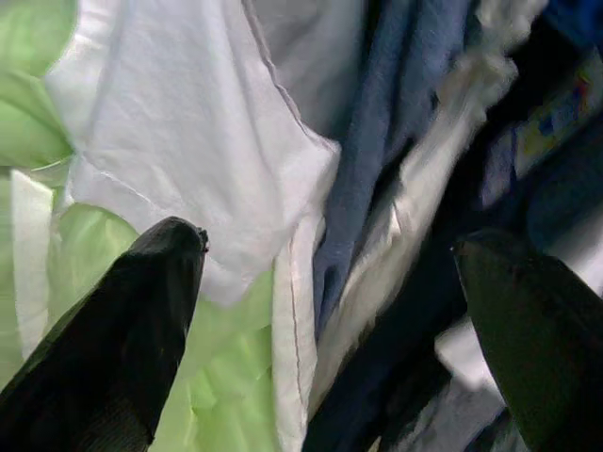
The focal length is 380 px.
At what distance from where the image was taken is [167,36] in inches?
6.44

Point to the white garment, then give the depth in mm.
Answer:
[187,140], 189 mm

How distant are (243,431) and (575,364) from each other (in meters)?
0.356

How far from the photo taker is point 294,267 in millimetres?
304

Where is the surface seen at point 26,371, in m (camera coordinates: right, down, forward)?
(-0.039, 0.021, 0.054)

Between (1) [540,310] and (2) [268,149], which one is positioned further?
(2) [268,149]

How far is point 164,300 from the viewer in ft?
0.239

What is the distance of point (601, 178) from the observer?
0.656ft

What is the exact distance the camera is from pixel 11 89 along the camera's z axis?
0.234m

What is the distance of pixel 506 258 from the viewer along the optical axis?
0.079 metres

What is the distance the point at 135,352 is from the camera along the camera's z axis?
0.205 feet

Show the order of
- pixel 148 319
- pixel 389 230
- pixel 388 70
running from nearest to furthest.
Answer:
pixel 148 319 → pixel 388 70 → pixel 389 230

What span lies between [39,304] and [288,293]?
21.4 centimetres

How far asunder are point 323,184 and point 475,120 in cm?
10.9

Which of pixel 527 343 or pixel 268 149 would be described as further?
pixel 268 149

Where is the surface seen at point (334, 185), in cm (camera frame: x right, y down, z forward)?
(2.4, -2.7, 27.6)

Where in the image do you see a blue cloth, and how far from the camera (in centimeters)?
(377,159), 24.2 centimeters

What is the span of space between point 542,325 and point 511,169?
0.197 m

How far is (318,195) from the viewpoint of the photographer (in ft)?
0.882
